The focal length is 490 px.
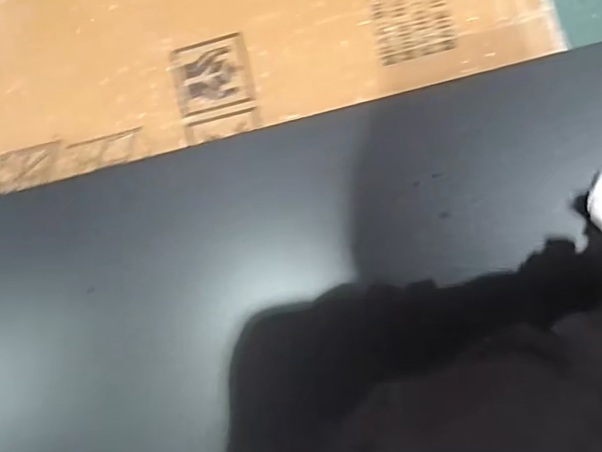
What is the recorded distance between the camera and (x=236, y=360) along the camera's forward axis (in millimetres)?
407

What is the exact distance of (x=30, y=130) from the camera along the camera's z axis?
0.429 meters

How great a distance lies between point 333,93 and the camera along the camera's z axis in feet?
1.367

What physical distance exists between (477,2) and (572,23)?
0.895m

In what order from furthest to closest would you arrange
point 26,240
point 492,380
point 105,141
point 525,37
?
point 26,240 → point 105,141 → point 525,37 → point 492,380

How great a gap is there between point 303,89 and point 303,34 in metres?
0.047

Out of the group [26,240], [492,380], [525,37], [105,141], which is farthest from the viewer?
[26,240]

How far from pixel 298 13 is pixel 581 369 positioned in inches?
12.84

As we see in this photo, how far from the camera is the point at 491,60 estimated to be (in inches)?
15.46

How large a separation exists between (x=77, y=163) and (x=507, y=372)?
0.372 meters

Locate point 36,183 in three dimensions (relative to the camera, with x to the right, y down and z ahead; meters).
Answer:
(-0.242, -0.039, 0.426)

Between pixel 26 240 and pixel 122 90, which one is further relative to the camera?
pixel 26 240

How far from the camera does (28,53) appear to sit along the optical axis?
42.4 cm

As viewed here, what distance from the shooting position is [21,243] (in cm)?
93.4

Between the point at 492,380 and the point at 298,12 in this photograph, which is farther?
the point at 298,12

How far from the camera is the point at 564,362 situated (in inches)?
10.47

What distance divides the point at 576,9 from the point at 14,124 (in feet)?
3.804

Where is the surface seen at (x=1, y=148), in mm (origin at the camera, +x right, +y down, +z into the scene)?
(-282, -73, 434)

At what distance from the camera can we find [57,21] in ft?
1.394

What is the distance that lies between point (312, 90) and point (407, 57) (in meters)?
0.082

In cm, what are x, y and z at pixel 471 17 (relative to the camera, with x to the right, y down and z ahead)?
(13.5, -16.7, 39.2)

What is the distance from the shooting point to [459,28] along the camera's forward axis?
0.394m
